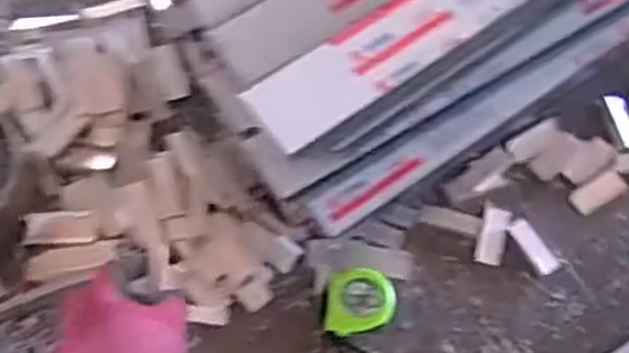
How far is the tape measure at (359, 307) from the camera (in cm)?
84.3
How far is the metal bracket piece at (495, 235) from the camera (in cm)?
90.8
